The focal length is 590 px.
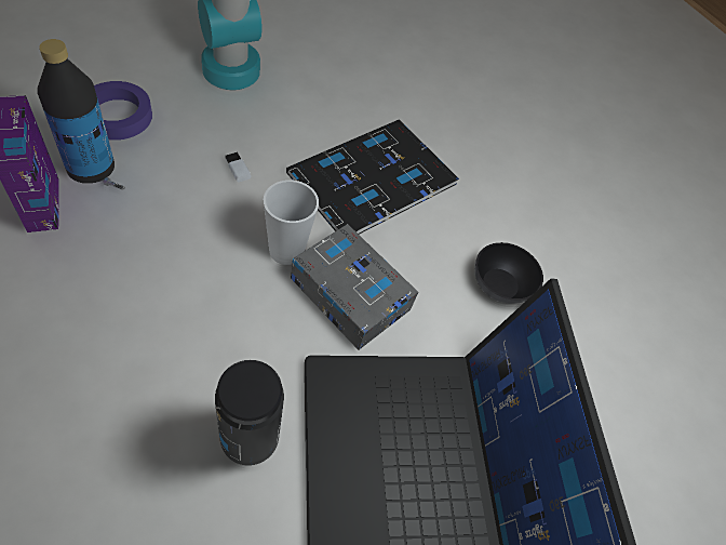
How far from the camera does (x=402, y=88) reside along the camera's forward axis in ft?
3.555

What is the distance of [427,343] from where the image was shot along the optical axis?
79.9cm

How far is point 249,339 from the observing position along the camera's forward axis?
0.760 metres

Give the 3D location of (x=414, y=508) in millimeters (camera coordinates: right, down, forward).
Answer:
(57, 264, 665)

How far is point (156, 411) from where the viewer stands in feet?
2.259

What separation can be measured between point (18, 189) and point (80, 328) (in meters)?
0.191

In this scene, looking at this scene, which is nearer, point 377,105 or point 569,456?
point 569,456

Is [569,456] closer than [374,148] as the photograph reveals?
Yes

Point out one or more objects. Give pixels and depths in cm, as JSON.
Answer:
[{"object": "cup", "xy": [288, 208], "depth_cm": 81.0}, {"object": "plug", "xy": [238, 167], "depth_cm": 90.2}, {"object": "bowl", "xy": [508, 273], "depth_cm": 88.2}]

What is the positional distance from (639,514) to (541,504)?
0.648ft

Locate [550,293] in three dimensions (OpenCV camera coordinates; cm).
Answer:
(19.5, 2.2, 63.0)

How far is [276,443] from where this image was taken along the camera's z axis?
66.4 cm

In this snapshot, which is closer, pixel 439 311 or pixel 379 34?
pixel 439 311

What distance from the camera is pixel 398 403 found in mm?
732

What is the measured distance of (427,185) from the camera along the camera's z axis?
3.090 ft

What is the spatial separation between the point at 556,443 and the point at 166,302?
50.0 centimetres

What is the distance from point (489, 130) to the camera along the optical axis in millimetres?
1056

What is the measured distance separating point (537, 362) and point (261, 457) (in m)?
0.318
